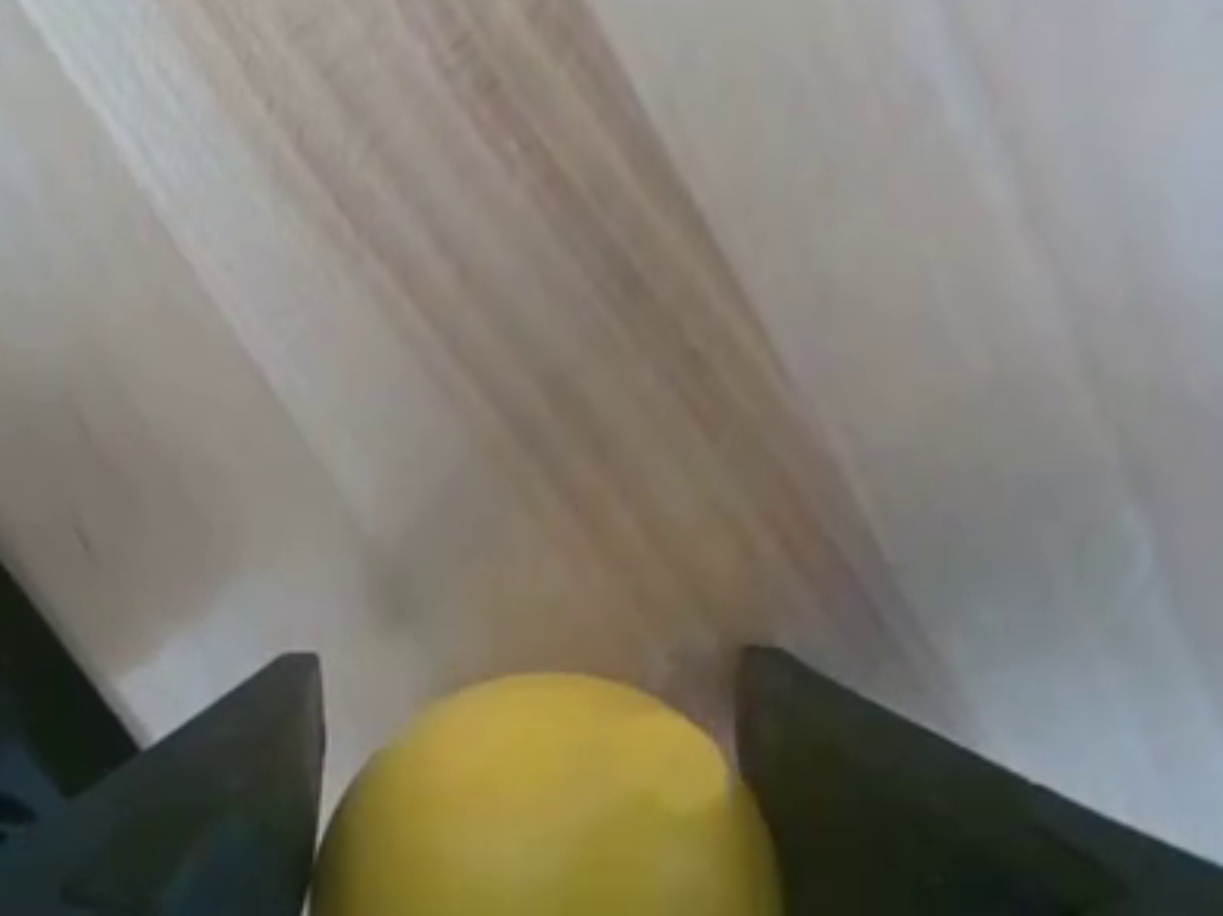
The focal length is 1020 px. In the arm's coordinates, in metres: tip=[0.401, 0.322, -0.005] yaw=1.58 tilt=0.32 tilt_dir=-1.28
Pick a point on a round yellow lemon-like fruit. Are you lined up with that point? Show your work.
Round yellow lemon-like fruit: pixel (548, 880)
Going straight down, the gripper lands at: (561, 710)
Gap right in the picture: about 0.005 m
Gap up in the picture: about 0.001 m
Picture right, in the arm's axes = (cos(yaw), sin(yaw)) = (cos(1.58), sin(1.58)) = (-0.009, 1.000)
Picture up, in the arm's axes = (-sin(yaw), cos(yaw)) = (-1.000, -0.009)
Move = gap right * picture right + gap up * picture up = 0.005 * (-0.009, 1.000) + 0.001 * (-1.000, -0.009) = (-0.001, 0.005) m
New position = tip + move = (0.401, 0.322) + (-0.001, 0.005) = (0.400, 0.327) m
Distance to move = sqrt((-0.001)^2 + 0.005^2) = 0.005 m
Lined up (within 0.02 m)? 0.005 < 0.02, so yes
